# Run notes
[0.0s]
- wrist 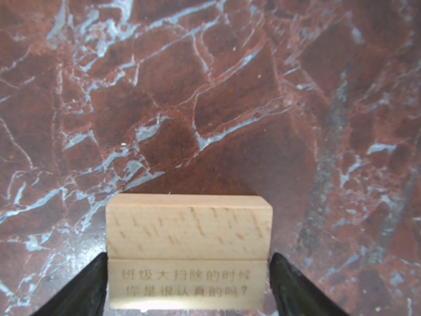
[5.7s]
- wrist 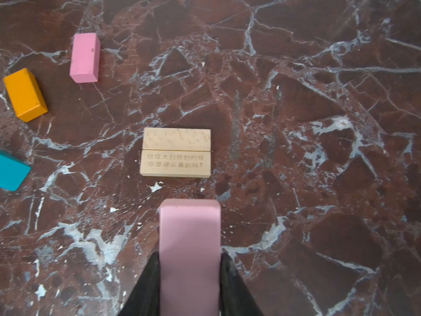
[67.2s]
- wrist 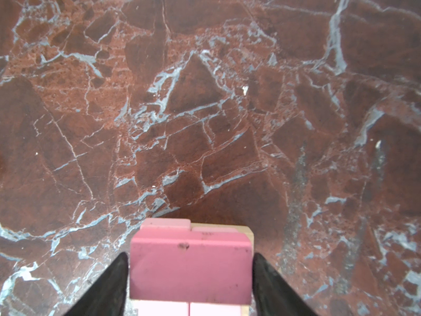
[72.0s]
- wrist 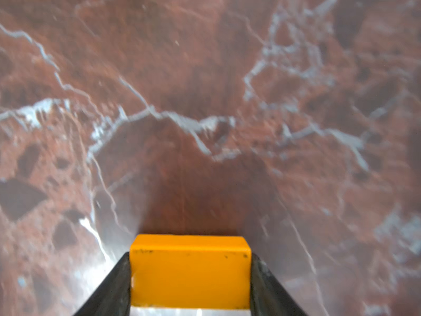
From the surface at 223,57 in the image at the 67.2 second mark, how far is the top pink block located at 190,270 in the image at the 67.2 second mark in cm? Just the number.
13.5
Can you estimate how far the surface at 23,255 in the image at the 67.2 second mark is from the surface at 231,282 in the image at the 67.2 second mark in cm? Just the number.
15.6
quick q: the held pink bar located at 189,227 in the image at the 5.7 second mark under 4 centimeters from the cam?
No.
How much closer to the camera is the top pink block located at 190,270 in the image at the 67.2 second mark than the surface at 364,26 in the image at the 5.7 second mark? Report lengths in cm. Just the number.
20.8
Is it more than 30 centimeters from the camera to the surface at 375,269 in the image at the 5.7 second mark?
No.
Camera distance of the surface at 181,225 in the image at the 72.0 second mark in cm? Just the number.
9.9
